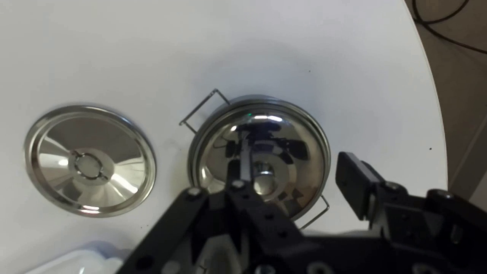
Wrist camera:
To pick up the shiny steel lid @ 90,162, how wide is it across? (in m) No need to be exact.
0.10 m
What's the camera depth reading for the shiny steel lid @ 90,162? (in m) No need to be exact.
It's about 0.23 m away.
